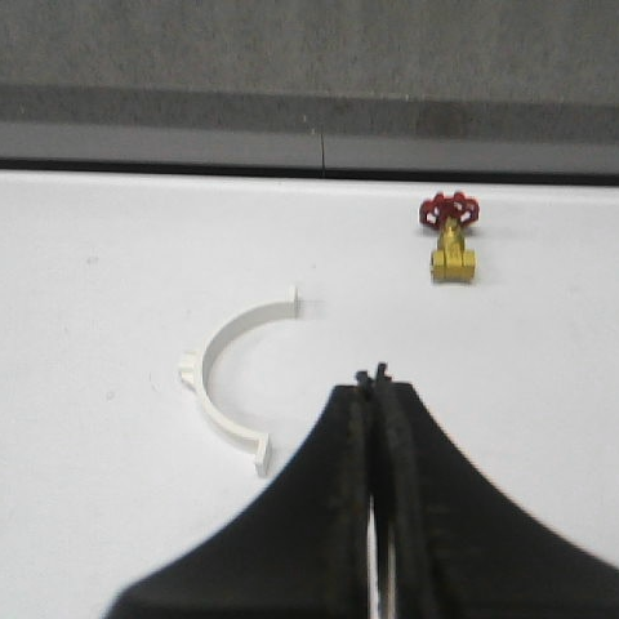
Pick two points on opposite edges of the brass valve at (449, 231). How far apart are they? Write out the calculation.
Actual size ≈ 7.2 cm
Endpoints: (449, 196), (449, 280)
Size in pixels = 280 − 196 = 84 px
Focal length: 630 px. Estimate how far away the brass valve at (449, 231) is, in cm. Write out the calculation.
Depth = focal length × actual size / size in pixels = 630 × 7.2 / 84 = 54.0 cm
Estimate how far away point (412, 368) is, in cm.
46.6
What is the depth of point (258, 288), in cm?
51.8
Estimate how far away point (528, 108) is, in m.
0.545
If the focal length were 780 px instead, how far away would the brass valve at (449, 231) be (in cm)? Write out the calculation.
Depth = focal length × actual size / size in pixels = 780 × 7.2 / 84 = 66.9 cm
